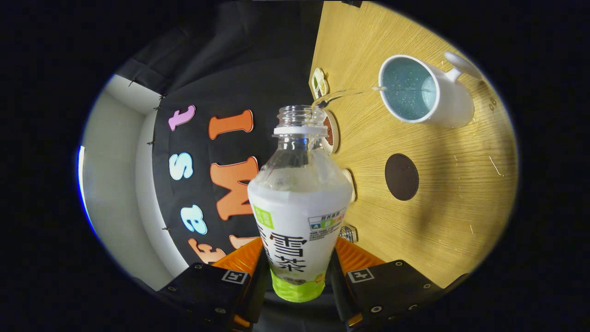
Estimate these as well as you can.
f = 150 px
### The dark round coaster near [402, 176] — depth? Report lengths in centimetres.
approx. 25.2 cm

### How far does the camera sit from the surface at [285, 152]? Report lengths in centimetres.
approx. 8.4 cm

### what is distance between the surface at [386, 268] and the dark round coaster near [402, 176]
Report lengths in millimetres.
approx. 249 mm

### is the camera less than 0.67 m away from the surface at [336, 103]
yes

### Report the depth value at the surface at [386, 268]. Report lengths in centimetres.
approx. 6.3 cm

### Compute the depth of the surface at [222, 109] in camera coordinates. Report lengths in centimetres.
approx. 83.6 cm

